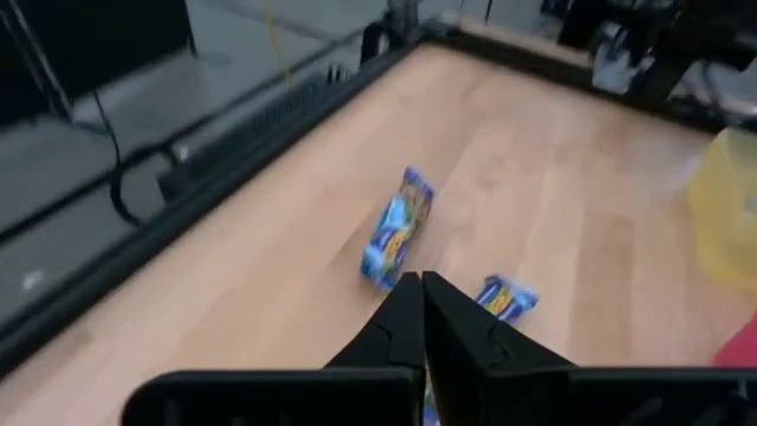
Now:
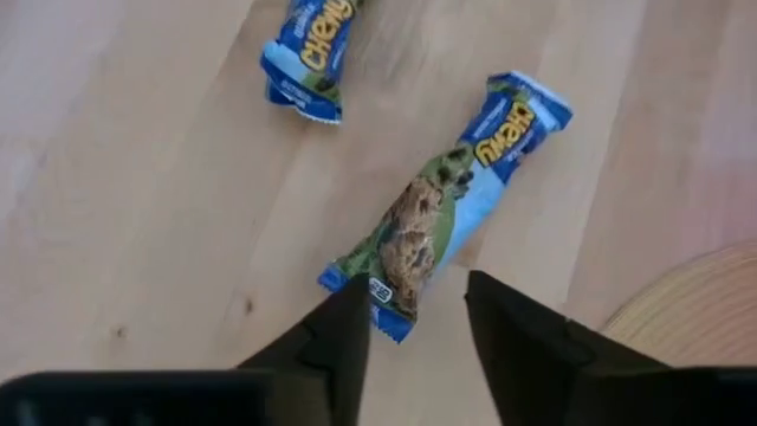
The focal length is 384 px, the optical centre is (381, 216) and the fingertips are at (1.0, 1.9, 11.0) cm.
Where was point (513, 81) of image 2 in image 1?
[499, 278]
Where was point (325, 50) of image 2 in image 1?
[394, 254]
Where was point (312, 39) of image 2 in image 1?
[388, 247]
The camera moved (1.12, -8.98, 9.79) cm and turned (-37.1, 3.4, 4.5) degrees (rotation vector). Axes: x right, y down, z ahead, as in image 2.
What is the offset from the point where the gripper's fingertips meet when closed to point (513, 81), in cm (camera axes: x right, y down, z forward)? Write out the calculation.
Same point in image 1: (499, 278)
Lens distortion: small
With the camera's turn undone = (499, 278) rotated by (37.1, -3.4, -4.5) degrees = (481, 3)
Shift in y = 3 - 81 = -78 px
Pixels from centre = 3 - 216 = -213 px
Depth = (focal length * move down - pixels from centre * move ahead) / shift = (384 * (-8.98) - (-213) * 9.79) / (-78) = (-3448.32 - (-2085.27)) / (-78) = -1363.05 / (-78) = 17.5 cm
Right of the camera = (x - centre x) * depth / focal length = (513 - 381) * 17.5 / 384 = 6.0 cm
Down from the camera = (y - centre y) * depth / focal length = (81 - 216) * 17.5 / 384 = -6.2 cm
Offset = (right, down, depth) - fingertips = (6.0, -6.2, 17.5) - (1.0, 1.9, 11.0) = (5.0, -8.1, 6.5) cm
Between the fingers? no
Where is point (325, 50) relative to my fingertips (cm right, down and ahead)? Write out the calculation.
Same point in image 1: (394, 254)
Lens distortion: small
With the camera's turn undone = (394, 254) rotated by (37.1, -3.4, -4.5) degrees = (363, -19)
Shift in y = -19 - 50 = -69 px
Pixels from centre = -19 - 216 = -235 px
Depth = (focal length * move down - pixels from centre * move ahead) / shift = (384 * (-8.98) - (-235) * 9.79) / (-69) = (-3448.32 - (-2300.65)) / (-69) = -1147.67 / (-69) = 16.6 cm
Right of the camera = (x - centre x) * depth / focal length = (325 - 381) * 16.6 / 384 = -2.4 cm
Down from the camera = (y - centre y) * depth / focal length = (50 - 216) * 16.6 / 384 = -7.2 cm
Offset = (right, down, depth) - fingertips = (-2.4, -7.2, 16.6) - (1.0, 1.9, 11.0) = (-3.4, -9.1, 5.6) cm
Between the fingers? no
